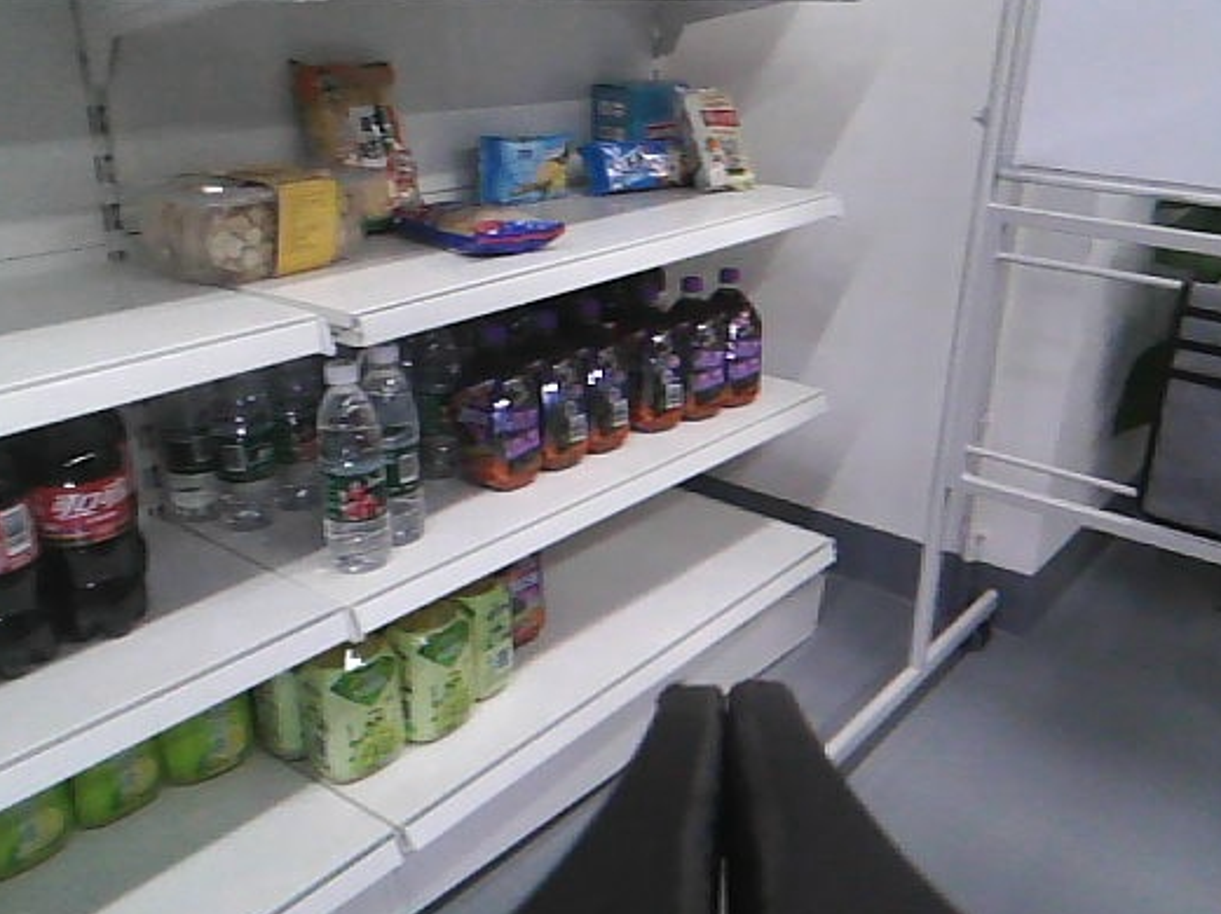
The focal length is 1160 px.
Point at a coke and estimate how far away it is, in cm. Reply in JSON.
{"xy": [12, 631], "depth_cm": 100.1}
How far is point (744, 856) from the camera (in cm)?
9.4
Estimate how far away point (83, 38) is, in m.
1.124
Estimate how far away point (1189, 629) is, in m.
2.028
